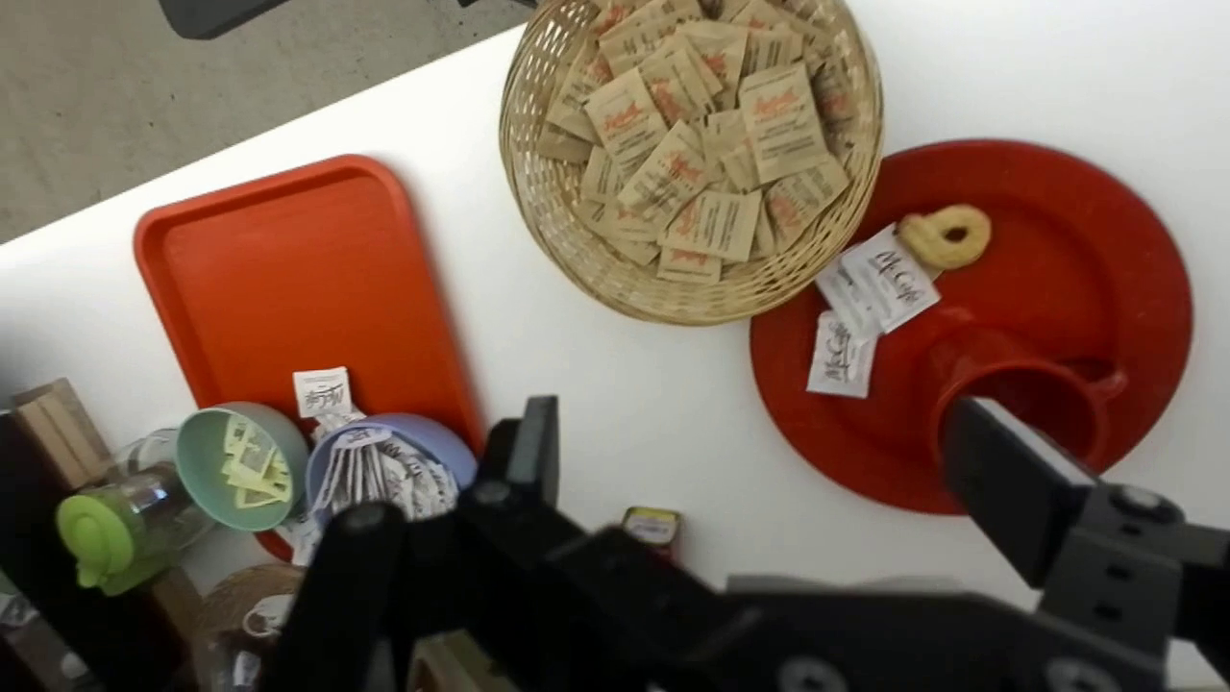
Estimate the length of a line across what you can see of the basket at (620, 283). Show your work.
Actual size ≈ 21.7 cm
Opposite edges: (503, 162), (880, 162)
Size in the image = 880 - 503 = 377 px
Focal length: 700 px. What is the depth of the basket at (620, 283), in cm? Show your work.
Depth = focal length * actual size / size in the image = 700 * 21.7 / 377 = 40.3 cm
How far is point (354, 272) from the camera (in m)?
0.580
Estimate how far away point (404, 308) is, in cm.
57.8
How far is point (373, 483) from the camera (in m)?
0.564
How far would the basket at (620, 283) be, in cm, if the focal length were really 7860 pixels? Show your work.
Depth = focal length * actual size / size in the image = 7860 * 21.7 / 377 = 452.4 cm
